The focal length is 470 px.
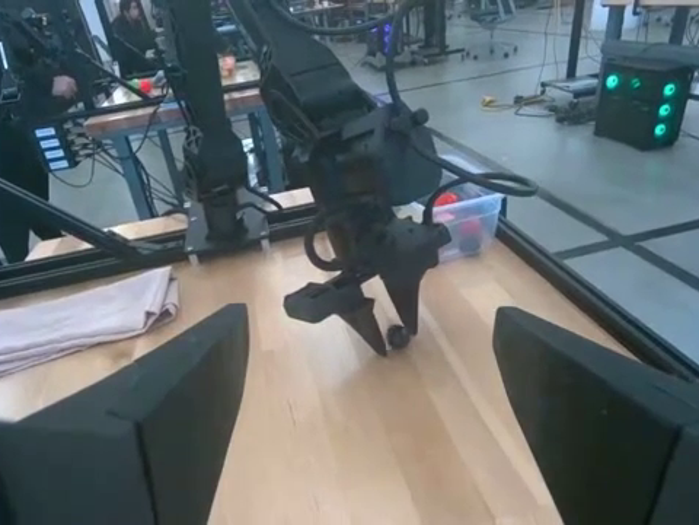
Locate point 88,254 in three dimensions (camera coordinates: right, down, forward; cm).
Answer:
(-39.3, -1.2, 69.2)

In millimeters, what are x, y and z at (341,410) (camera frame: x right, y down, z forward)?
(-8, 130, 420)

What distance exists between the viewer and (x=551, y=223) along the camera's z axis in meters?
2.364

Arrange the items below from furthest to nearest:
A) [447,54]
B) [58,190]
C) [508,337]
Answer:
[447,54] → [58,190] → [508,337]

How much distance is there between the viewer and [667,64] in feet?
9.368

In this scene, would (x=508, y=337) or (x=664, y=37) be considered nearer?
(x=508, y=337)

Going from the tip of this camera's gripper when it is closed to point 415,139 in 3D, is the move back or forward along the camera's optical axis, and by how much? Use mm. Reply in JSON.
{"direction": "forward", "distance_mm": 266}

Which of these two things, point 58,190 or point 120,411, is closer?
point 120,411

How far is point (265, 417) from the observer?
1.383ft

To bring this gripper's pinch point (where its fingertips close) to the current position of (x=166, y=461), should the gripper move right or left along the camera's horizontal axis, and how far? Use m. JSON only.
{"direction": "left", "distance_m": 0.032}

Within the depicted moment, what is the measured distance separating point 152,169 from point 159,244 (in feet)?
5.693

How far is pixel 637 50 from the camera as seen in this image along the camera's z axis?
10.218 ft

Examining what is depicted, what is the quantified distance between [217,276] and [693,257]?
209.2 cm

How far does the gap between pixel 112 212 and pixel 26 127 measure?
1.880ft

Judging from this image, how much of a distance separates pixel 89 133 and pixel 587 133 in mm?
3122

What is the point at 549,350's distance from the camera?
3.48 inches

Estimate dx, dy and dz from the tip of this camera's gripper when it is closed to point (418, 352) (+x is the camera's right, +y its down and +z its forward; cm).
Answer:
(6.2, 7.0, 36.3)

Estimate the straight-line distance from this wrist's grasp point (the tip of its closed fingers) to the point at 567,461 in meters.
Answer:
0.045

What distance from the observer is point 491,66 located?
4.859 m

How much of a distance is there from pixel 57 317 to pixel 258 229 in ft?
0.942

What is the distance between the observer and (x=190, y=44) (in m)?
0.549

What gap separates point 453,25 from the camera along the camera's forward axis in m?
4.933

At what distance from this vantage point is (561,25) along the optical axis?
13.840 feet

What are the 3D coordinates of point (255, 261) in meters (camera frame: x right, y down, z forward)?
(-0.133, -0.001, 0.666)

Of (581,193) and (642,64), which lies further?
(642,64)

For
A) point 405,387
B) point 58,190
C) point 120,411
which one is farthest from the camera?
point 58,190

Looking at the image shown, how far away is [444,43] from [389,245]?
16.944 ft
